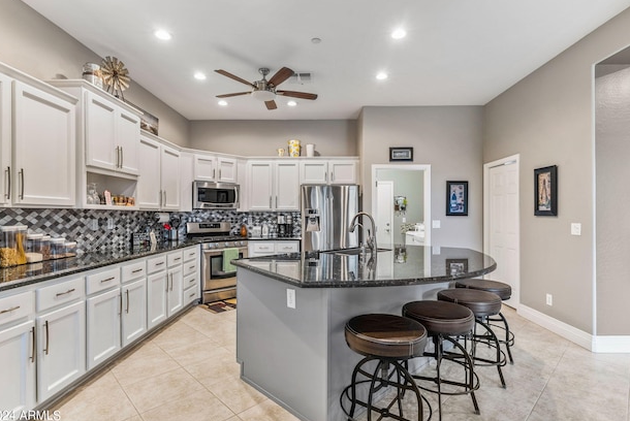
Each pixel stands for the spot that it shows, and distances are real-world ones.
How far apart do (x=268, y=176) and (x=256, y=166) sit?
0.26 metres

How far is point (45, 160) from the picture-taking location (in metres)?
2.33

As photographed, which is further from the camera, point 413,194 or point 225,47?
point 413,194

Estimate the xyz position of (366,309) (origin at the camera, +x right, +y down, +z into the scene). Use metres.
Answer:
(0.33, 0.64, 2.00)

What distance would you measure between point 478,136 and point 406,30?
264cm

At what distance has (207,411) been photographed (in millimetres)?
2038

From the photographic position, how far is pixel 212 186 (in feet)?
15.8

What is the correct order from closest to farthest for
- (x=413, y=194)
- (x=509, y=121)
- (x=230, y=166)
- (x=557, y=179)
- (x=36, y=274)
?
1. (x=36, y=274)
2. (x=557, y=179)
3. (x=509, y=121)
4. (x=230, y=166)
5. (x=413, y=194)

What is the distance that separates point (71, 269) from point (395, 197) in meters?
6.58

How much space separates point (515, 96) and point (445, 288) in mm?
2956

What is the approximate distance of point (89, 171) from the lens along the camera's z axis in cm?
276

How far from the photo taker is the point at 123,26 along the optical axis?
2.80 meters

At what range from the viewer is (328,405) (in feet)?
5.84

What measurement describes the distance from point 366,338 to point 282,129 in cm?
467

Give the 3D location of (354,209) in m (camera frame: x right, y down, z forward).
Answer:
(0.63, 0.00, 4.90)

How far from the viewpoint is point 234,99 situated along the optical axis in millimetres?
4606

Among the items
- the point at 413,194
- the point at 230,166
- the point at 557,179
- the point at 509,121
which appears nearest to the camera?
the point at 557,179

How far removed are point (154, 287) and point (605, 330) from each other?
4.40m

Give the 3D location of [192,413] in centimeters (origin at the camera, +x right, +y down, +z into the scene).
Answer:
(-80, 133, 202)

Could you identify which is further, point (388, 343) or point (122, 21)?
point (122, 21)

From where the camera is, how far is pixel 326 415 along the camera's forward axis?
1.77 metres

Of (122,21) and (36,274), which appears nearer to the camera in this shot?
(36,274)

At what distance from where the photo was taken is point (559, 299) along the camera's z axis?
3282 millimetres
